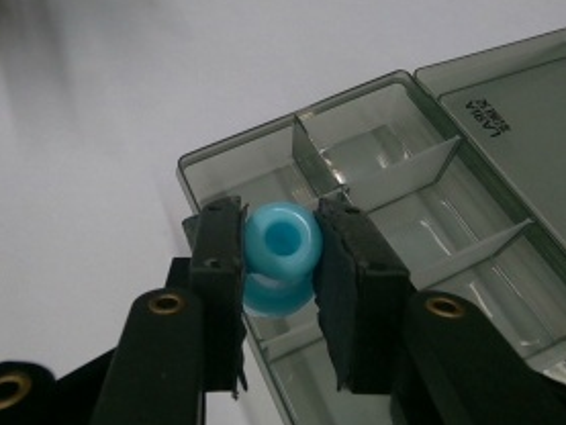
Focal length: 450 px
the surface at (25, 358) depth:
0.21 meters.
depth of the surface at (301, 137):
0.23 meters.
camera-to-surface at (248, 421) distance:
0.20 meters.
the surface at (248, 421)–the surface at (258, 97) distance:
0.19 meters.
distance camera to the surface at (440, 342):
0.06 meters.
